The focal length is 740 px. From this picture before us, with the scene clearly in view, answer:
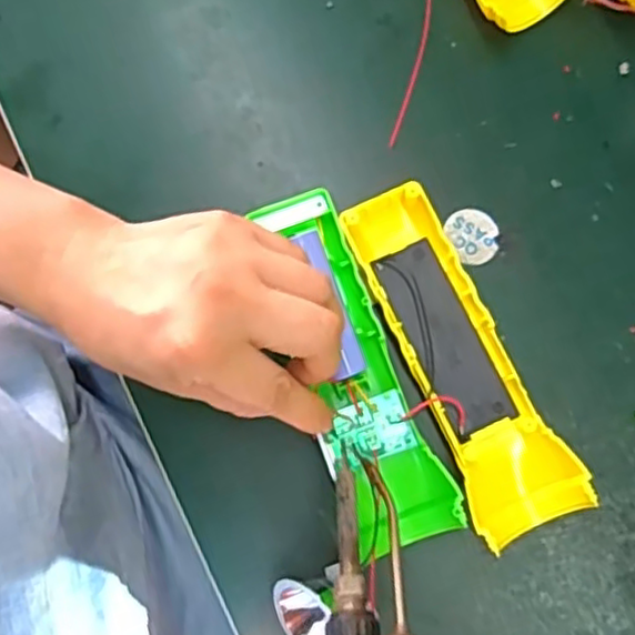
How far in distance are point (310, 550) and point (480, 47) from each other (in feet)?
0.85

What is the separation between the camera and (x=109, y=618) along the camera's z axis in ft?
0.93

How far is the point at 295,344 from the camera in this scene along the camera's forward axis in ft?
0.89

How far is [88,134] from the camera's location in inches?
14.37

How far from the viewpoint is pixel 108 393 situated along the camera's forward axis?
0.45 m

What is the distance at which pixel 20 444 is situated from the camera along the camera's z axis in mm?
235

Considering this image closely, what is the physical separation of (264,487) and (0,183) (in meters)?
0.17

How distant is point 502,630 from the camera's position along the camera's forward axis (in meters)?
0.34

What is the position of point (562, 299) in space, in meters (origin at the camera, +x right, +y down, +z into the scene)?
(0.117, -0.009, 0.351)

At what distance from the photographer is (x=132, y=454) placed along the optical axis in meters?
0.42

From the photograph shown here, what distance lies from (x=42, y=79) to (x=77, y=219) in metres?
0.12

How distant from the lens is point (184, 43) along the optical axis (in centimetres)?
36.6

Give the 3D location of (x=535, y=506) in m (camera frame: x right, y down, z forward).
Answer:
(0.097, 0.084, 0.335)

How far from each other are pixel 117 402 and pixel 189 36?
0.22 m

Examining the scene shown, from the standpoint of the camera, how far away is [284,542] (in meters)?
0.34

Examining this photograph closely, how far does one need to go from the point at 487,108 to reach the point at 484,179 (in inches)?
1.45

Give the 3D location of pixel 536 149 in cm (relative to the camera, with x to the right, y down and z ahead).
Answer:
(10.9, -8.4, 36.0)

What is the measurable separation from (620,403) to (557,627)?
0.10m
